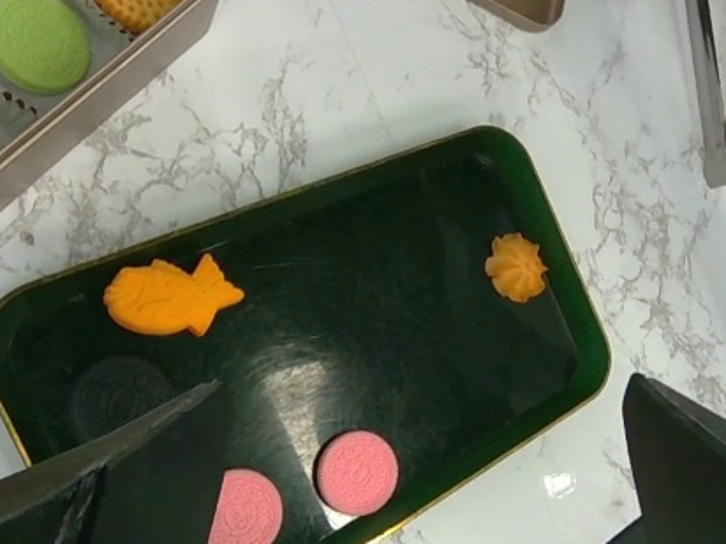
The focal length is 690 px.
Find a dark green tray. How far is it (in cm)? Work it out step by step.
Pixel: (372, 324)
Endpoints: (219, 218), (411, 516)
Size in pixels = √((411 - 219)² + (516 - 218)²) = 354 px
Physical size ≈ 18.3 cm
Distance from the camera = focal length × physical size / size in pixels = 690 × 18.3 / 354 = 35.7 cm
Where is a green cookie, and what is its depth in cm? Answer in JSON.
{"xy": [36, 39], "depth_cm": 31.0}
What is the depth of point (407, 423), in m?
0.389
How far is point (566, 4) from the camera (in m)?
0.496
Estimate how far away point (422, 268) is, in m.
0.407
